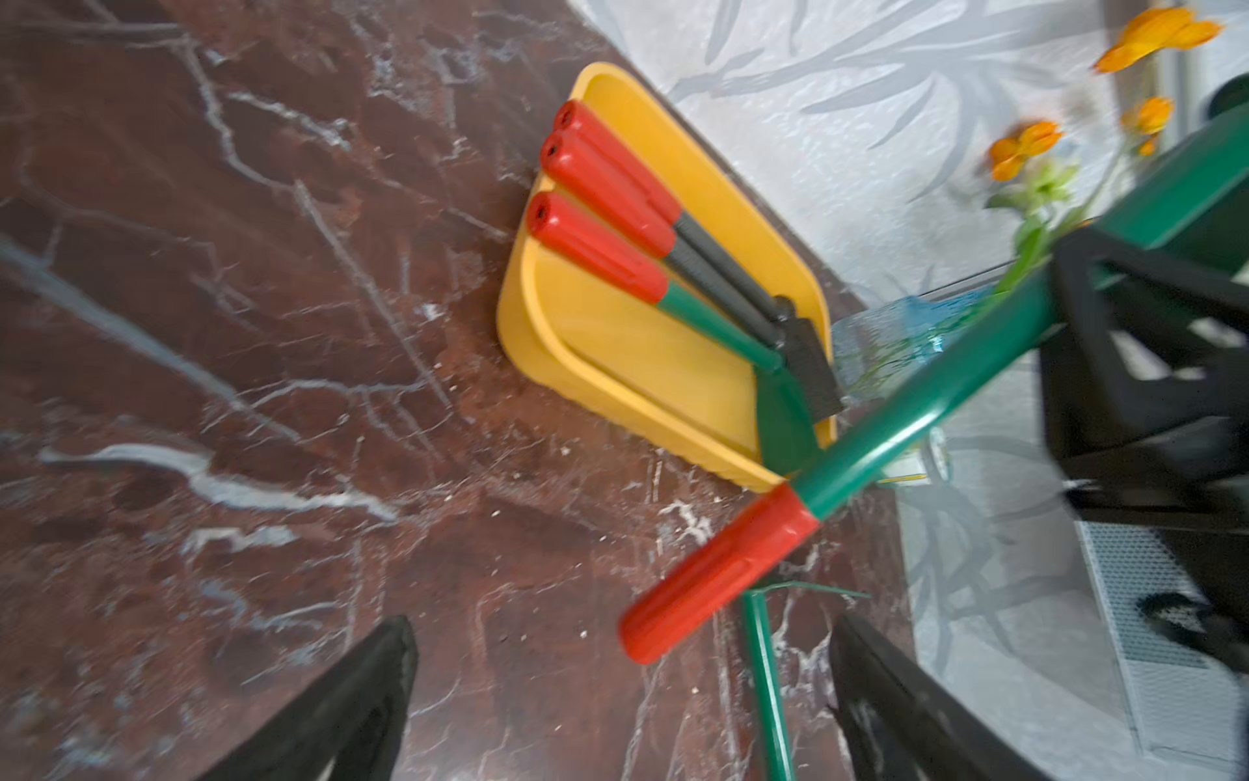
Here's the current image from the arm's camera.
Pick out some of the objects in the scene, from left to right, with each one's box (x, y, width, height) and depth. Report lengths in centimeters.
- yellow plastic tray: [498, 62, 333, 430], 35.8 cm
- red-handled garden tool: [526, 192, 295, 282], 45.3 cm
- red-handled garden tool: [541, 131, 244, 220], 25.1 cm
- red-handled garden tool: [554, 100, 289, 320], 47.6 cm
- clear glass vase: [832, 286, 159, 120], 61.2 cm
- orange flower: [989, 122, 74, 60], 56.1 cm

